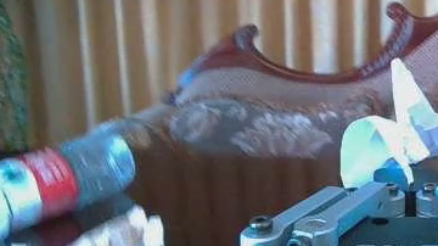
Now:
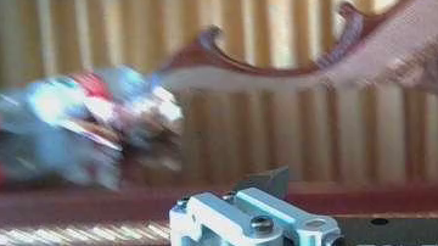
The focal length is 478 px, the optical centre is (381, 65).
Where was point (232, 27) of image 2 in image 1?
[272, 25]
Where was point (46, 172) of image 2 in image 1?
out of view
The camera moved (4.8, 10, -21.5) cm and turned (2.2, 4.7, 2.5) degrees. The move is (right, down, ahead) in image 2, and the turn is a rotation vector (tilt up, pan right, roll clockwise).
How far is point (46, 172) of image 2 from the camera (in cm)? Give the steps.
Match in image 1: out of view, so can't triangulate
Depth ≈ 42.1 cm
